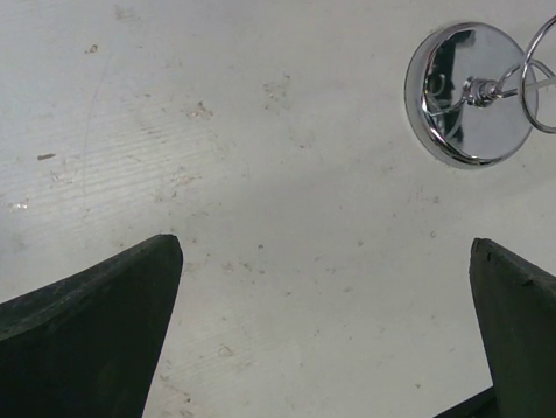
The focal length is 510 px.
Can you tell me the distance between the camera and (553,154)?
1.701 ft

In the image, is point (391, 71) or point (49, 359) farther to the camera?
point (391, 71)

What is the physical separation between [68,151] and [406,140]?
0.297m

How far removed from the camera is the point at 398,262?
1.584ft

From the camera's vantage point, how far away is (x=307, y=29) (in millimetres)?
455

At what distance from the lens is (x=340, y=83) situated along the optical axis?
46.4cm

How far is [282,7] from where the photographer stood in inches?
17.70

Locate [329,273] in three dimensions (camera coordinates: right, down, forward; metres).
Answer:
(0.049, 0.060, 0.469)

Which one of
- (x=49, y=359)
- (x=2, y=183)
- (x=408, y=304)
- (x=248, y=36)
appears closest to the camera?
(x=49, y=359)

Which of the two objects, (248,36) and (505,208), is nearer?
(248,36)

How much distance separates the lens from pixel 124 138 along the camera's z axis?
0.427 m

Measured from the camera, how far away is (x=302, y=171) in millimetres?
459

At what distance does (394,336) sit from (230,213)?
199 mm

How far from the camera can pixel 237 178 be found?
44.8 centimetres

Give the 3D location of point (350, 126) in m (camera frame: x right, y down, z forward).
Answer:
(0.069, -0.077, 0.468)

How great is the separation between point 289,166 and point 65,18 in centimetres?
21.5

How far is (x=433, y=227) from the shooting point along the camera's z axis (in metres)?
0.490

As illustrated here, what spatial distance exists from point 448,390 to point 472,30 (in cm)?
36.1

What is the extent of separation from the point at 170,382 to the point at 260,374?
0.249 ft

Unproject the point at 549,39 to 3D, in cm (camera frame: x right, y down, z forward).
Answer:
(29.7, -18.6, 51.2)

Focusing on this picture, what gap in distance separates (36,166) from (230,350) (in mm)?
217

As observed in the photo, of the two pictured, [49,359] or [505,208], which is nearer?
[49,359]

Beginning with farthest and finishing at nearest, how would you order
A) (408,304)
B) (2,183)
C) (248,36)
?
(408,304), (248,36), (2,183)
